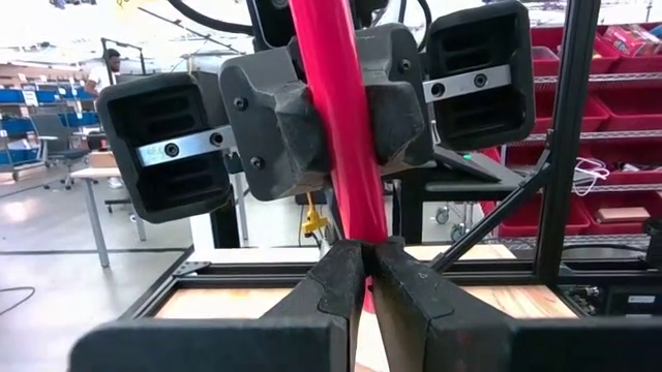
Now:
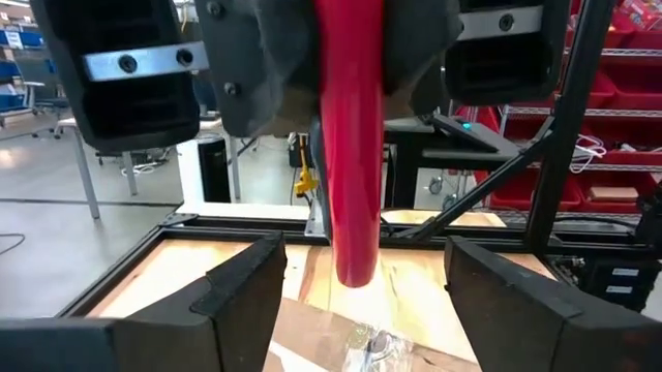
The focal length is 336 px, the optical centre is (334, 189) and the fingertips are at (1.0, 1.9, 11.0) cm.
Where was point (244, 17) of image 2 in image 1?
[264, 107]
